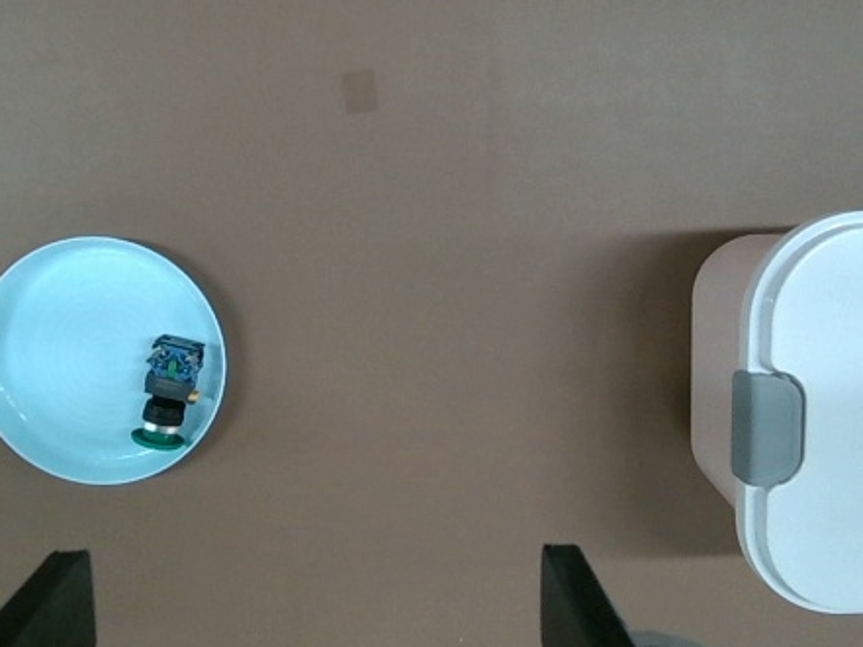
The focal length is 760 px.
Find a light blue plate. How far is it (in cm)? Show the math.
Location: (65, 329)
Endpoints: (11, 447), (184, 274)
Apparent span = sqrt((184 - 11)^2 + (447 - 274)^2) = 245 px
Physical span ≈ 18.1 cm
Depth = focal length * physical span / apparent span = 760 * 18.1 / 245 = 56.1 cm
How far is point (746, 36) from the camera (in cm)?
54.3
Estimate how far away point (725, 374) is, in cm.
46.6
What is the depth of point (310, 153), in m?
0.550
